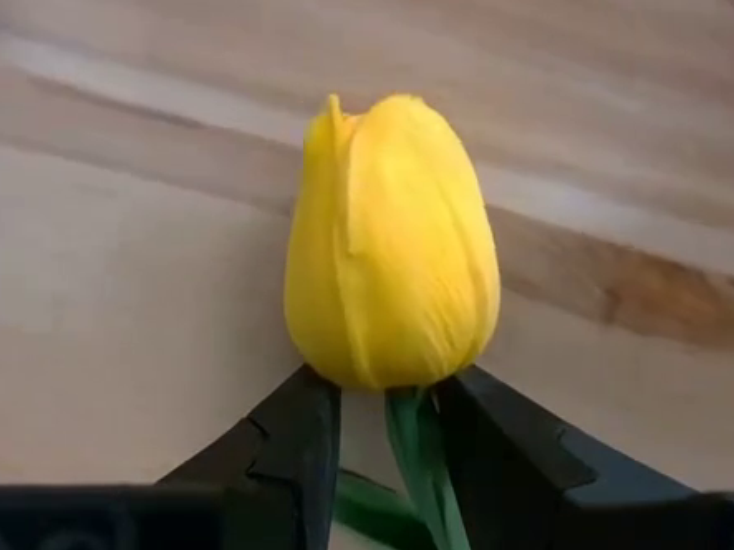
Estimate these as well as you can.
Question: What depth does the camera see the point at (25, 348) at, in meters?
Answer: 0.107

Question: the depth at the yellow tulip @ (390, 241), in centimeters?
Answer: 8.3

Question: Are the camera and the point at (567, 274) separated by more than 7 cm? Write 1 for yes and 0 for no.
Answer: 1

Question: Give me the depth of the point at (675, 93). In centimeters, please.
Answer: 9.8

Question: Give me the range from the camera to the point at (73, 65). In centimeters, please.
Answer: 9.5

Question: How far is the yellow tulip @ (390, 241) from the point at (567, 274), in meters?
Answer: 0.042

